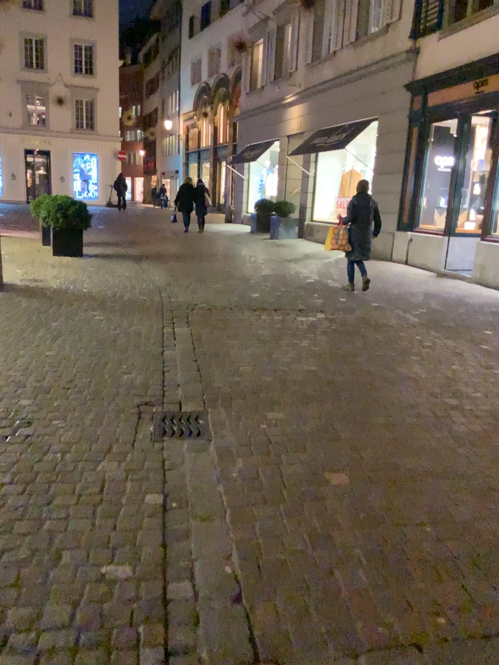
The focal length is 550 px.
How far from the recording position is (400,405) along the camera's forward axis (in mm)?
3605

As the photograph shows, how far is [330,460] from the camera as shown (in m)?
2.82

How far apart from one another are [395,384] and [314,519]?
1.90m

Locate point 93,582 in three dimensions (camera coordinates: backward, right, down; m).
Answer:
(-1.88, -0.53, 0.88)

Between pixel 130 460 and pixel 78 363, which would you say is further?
pixel 78 363

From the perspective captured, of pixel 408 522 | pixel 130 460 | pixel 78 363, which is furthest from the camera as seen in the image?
pixel 78 363

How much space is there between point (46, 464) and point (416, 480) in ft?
5.83

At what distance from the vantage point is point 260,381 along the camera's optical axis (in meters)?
3.93

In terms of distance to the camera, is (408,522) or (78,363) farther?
(78,363)

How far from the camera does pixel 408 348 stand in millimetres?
4926

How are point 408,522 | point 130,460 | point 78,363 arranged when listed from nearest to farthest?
point 408,522, point 130,460, point 78,363

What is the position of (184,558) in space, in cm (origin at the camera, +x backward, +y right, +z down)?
(-204, -24, 87)

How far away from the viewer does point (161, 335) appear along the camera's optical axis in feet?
16.2

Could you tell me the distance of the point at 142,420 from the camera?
3203 mm

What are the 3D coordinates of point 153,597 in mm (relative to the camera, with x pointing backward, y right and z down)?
(-1843, -319, 913)

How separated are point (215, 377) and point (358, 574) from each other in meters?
2.18

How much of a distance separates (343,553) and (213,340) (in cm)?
295

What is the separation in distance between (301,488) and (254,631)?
876 mm

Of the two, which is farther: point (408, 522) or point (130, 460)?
point (130, 460)

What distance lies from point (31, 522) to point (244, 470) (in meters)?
0.99

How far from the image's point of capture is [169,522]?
7.41ft

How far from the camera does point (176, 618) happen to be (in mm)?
1767

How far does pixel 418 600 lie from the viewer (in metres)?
1.88
